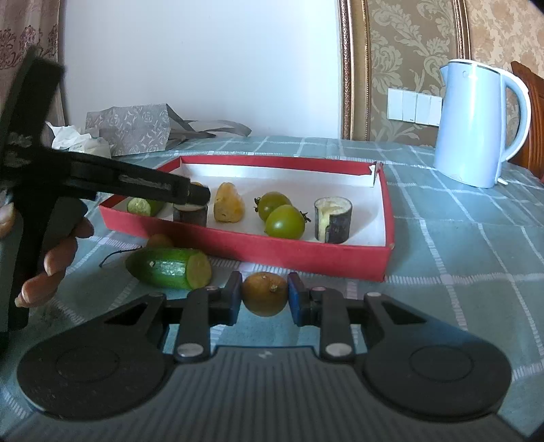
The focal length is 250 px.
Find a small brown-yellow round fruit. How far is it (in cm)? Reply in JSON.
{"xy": [265, 292], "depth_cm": 11.7}
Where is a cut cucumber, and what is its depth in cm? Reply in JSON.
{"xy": [168, 269], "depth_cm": 17.9}
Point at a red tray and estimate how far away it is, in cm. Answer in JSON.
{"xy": [272, 248], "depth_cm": 19.9}
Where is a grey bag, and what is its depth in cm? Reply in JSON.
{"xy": [129, 129], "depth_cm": 55.8}
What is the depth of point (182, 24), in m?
0.667
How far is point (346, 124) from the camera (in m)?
0.646
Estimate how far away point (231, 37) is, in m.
0.672
